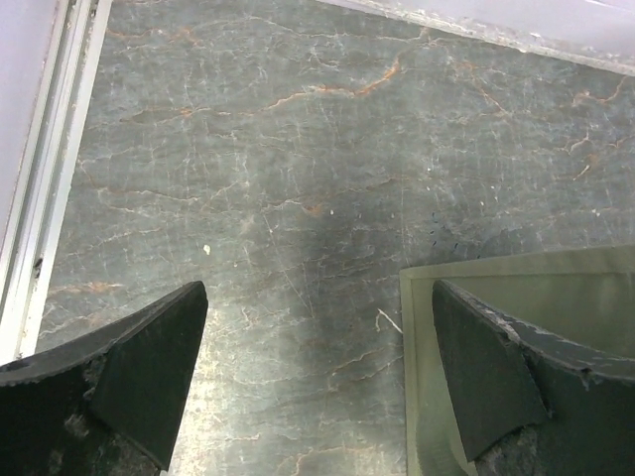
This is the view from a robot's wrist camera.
The metal rail located at (40, 178) has a depth from the camera of 403 mm.
The spot at (526, 46) is at a depth of 516 mm.
From the lens, the spot at (39, 457) is about 67 mm away.
The actual distance between the spot at (501, 224) and the spot at (486, 184) is close to 53 mm.
